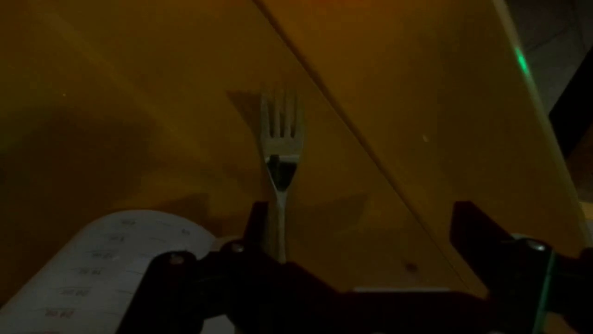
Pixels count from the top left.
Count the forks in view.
There is one fork.
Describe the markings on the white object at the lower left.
It has rows of small, faint dark markings that look like printed text or numbers.
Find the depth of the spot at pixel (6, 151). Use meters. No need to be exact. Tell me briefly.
Roughly 0.19 meters.
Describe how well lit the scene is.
The scene is dimly lit, with much of it in shadow.
